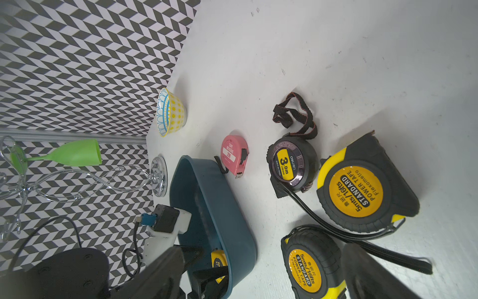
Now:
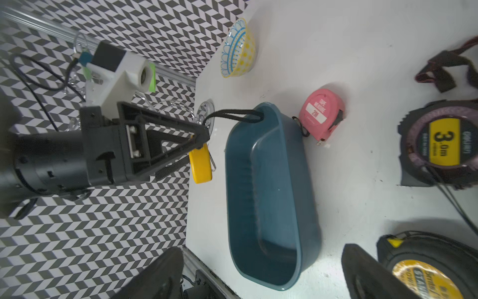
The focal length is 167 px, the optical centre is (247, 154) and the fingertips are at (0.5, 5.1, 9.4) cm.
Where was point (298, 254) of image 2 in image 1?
[229, 272]
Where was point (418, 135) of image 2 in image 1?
[273, 162]
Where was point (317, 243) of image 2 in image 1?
[253, 257]
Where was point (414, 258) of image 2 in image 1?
[294, 248]
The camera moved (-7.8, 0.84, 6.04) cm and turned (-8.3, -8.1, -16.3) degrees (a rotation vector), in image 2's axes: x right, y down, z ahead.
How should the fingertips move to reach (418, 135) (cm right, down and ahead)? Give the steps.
In image 1: (273, 162)
Lens distortion: small
Without the rotation = (273, 162) rotated by (8.3, 8.1, 16.3) degrees = (298, 149)
Shift in x = 298 - 418 = -120 px
Pixels from centre = 298 - 247 = 51 px
Depth = (focal length × move right - pixels from centre × move ahead) / shift = (167 × (-7.8) - 51 × 6.04) / (-120) = (-1302.6 - 308.04) / (-120) = -1610.64 / (-120) = 13.4 cm
Right of the camera = (x - centre x) × depth / focal length = (418 - 247) × 13.4 / 167 = 13.7 cm
Down from the camera = (y - centre y) × depth / focal length = (135 - 154) × 13.4 / 167 = -1.5 cm
From the fingertips = (right, down, depth) - fingertips = (13.7, -1.5, 13.4) - (0.5, 5.1, 9.4) = (13.2, -6.6, 4.0) cm
If I closed now, would that point be between the fingertips? no
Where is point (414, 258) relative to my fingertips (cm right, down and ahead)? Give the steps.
In image 1: (294, 248)
Lens distortion: small
Without the rotation = (294, 248) rotated by (8.3, 8.1, 16.3) degrees = (291, 233)
Shift in x = 291 - 414 = -123 px
Pixels from centre = 291 - 247 = 44 px
Depth = (focal length × move right - pixels from centre × move ahead) / shift = (167 × (-7.8) - 44 × 6.04) / (-123) = (-1302.6 - 265.76) / (-123) = -1568.36 / (-123) = 12.8 cm
Right of the camera ≈ 12.8 cm
Down from the camera ≈ 7.4 cm
From the fingertips = (right, down, depth) - fingertips = (12.8, 7.4, 12.8) - (0.5, 5.1, 9.4) = (12.3, 2.3, 3.4) cm
If I closed now, would that point be between the fingertips? no
